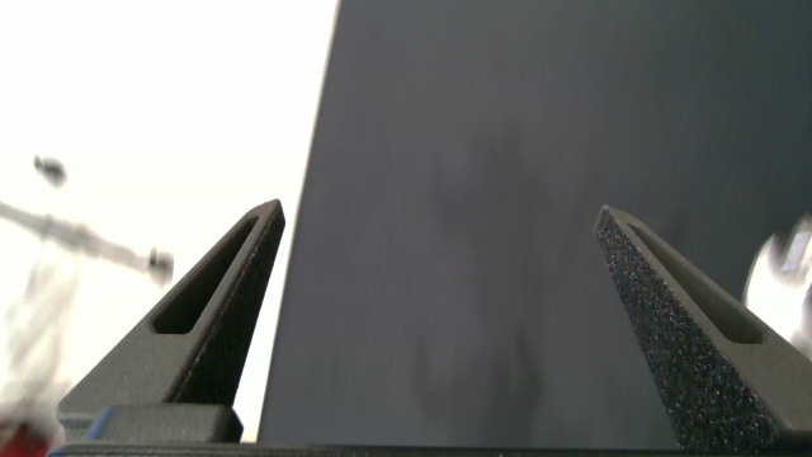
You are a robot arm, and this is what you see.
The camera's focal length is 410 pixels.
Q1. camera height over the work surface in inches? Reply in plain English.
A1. The camera is at 18.5 inches.

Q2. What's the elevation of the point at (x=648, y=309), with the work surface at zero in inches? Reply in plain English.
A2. It's 14.1 inches up.

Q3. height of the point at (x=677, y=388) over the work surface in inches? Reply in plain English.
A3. Its height is 14.4 inches.

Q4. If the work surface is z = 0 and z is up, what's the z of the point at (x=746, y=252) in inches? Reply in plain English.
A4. It's 0.0 inches up.

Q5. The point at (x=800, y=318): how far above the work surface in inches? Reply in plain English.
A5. Its height is 0.7 inches.

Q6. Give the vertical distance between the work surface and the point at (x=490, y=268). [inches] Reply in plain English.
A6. Its height is 0.0 inches.

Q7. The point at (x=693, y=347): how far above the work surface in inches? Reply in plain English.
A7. Its height is 14.7 inches.

